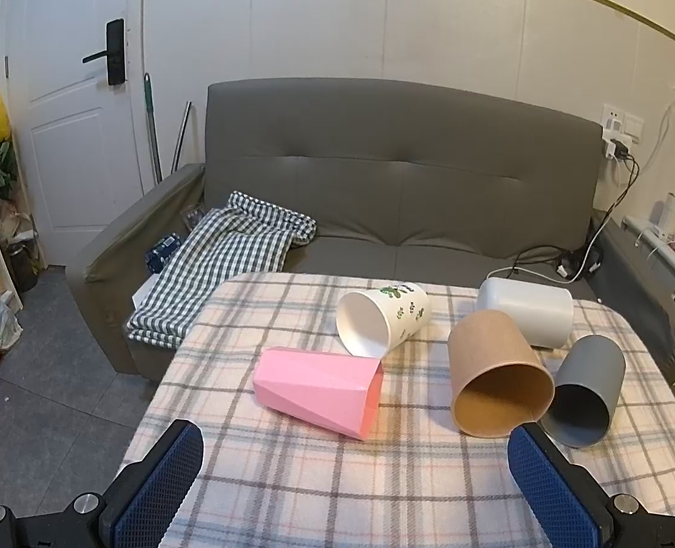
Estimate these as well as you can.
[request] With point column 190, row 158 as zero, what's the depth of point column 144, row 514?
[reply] -109.8 cm
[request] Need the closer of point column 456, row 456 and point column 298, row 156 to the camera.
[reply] point column 456, row 456
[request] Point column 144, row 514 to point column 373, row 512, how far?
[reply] 20.9 cm
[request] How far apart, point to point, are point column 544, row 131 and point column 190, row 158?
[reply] 109.1 cm
